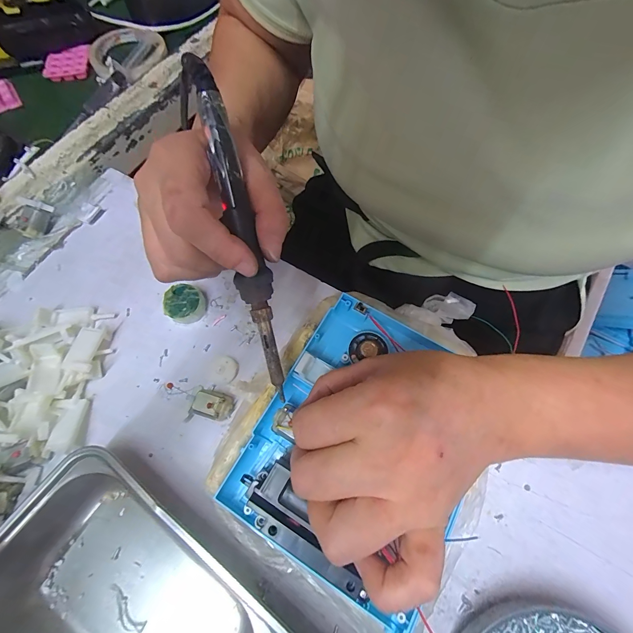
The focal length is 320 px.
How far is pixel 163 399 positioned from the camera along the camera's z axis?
256mm

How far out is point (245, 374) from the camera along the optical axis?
263 millimetres

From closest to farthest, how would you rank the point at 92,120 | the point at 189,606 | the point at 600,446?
the point at 600,446 < the point at 189,606 < the point at 92,120

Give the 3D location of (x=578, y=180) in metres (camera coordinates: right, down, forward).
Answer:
(0.135, -0.070, 0.163)

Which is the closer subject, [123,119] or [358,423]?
[358,423]

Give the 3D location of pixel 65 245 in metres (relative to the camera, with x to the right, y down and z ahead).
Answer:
(-0.245, -0.070, 0.310)

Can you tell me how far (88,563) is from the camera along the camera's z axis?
213mm

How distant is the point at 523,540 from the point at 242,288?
0.258m

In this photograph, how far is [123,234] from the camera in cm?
31.6

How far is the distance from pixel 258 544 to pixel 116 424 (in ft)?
0.472

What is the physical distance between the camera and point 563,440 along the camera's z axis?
16.5 centimetres

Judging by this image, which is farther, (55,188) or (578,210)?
(55,188)

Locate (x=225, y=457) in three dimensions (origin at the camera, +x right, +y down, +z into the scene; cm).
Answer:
(-5.9, 9.2, 20.7)

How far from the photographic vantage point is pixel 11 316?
0.281 m

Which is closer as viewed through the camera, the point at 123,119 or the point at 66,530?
the point at 66,530

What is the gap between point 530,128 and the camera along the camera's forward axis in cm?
15.9

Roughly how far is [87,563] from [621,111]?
1.285 ft

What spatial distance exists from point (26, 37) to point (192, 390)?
504 mm

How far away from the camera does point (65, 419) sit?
240 mm

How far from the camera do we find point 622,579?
215 mm

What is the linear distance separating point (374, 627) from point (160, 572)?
142 millimetres

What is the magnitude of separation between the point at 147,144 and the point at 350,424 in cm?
41.3

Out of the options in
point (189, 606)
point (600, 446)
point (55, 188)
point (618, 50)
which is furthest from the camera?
point (55, 188)
